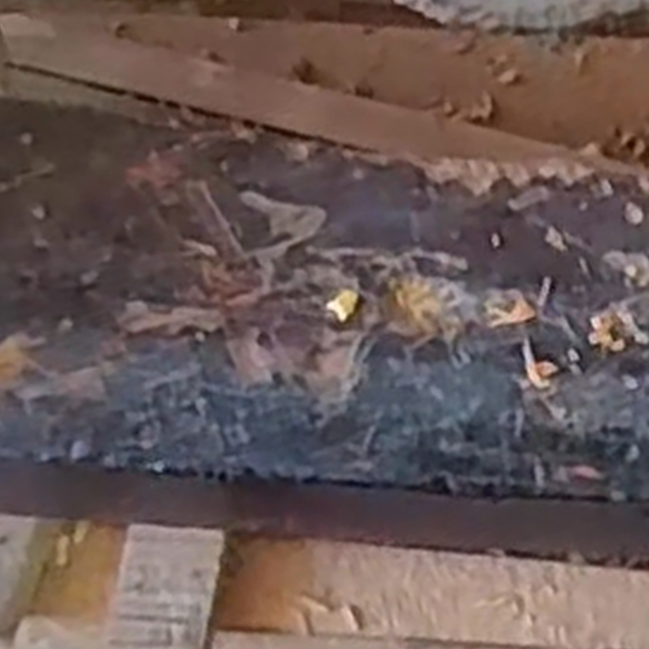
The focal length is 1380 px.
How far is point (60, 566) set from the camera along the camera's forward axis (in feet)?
1.644

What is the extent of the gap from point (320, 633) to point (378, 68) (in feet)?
1.998

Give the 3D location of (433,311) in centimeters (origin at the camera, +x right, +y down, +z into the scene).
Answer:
(3.7, -0.5, 47.2)

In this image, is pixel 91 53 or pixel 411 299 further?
pixel 91 53

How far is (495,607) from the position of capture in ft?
1.608

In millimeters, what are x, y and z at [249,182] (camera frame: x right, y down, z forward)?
(-27, -51, 497)

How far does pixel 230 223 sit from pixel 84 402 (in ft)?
0.268

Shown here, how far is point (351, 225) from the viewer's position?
1.597ft

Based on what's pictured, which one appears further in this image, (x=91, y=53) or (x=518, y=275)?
(x=91, y=53)

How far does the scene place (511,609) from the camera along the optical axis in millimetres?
489

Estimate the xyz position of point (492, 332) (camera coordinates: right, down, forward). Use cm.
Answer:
(5.7, 0.3, 46.7)

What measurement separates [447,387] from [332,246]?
0.066 m

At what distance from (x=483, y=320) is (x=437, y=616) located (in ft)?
0.349

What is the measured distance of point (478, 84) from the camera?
3.339 ft

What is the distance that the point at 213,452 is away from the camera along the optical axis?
1.475ft

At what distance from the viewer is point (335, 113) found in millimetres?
1007

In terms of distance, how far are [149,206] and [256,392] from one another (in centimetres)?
8.1

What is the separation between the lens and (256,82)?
1001 mm

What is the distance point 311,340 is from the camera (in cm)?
46.7

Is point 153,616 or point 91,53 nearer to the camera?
point 153,616

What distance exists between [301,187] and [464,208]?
59 mm
